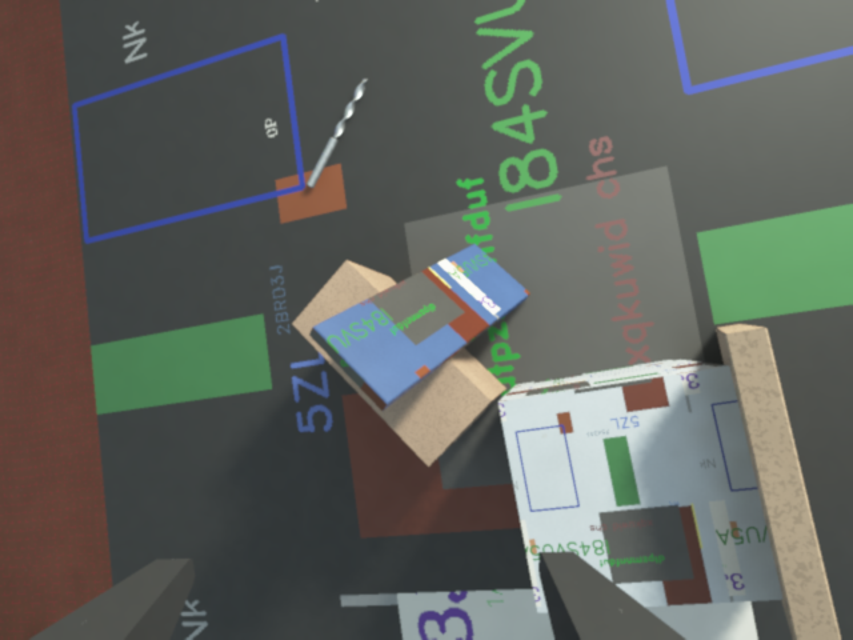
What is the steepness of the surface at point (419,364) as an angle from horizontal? ~57°
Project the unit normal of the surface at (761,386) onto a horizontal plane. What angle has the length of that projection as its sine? ~14°
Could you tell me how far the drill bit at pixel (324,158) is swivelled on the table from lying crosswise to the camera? ~60°
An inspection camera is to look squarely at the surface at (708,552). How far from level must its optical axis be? ~90°
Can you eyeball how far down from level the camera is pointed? ~75°
